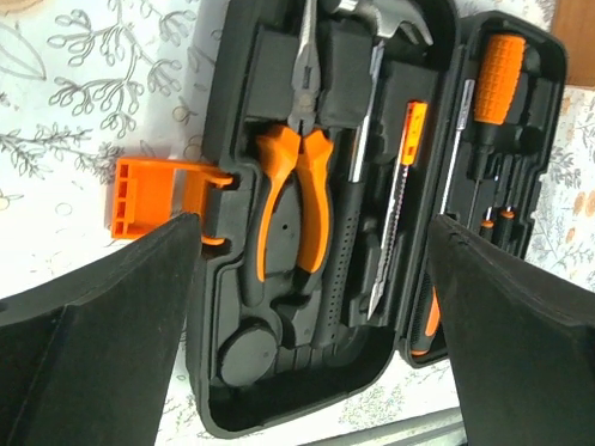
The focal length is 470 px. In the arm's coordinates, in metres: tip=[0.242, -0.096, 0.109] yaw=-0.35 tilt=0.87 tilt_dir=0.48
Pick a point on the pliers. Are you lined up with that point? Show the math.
Pliers: at (295, 146)
Spot straight below the gripper: (207, 171)
Error right in the image ≈ 0.044 m
Error up in the image ≈ 0.005 m
Image right, in the arm's axes = (cos(yaw), sin(yaw)) = (cos(-0.35), sin(-0.35)) = (0.939, -0.343)
Image up, in the arm's axes = (-sin(yaw), cos(yaw)) = (0.343, 0.939)
Move = error right × image right + error up × image up = 0.044 × (0.939, -0.343) + 0.005 × (0.343, 0.939) = (0.043, -0.010) m
Target = tip + move = (0.242, -0.096) + (0.043, -0.010) = (0.285, -0.106) m
Length of the move = √(0.043² + (-0.010)²) = 0.044 m
Lined up (within 0.02 m)? 0.044 ≥ 0.02, so no
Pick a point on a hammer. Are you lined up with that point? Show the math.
Hammer: at (386, 10)
Spot straight below the gripper: (207, 171)
Error right in the image ≈ 0.104 m
Error up in the image ≈ 0.071 m
Image right, in the arm's axes = (cos(yaw), sin(yaw)) = (cos(-0.35), sin(-0.35)) = (0.939, -0.343)
Image up, in the arm's axes = (-sin(yaw), cos(yaw)) = (0.343, 0.939)
Move = error right × image right + error up × image up = 0.104 × (0.939, -0.343) + 0.071 × (0.343, 0.939) = (0.122, 0.031) m
Target = tip + move = (0.242, -0.096) + (0.122, 0.031) = (0.364, -0.065) m
Length of the move = √(0.122² + 0.031²) = 0.126 m
Lined up (within 0.02 m)? 0.126 ≥ 0.02, so no
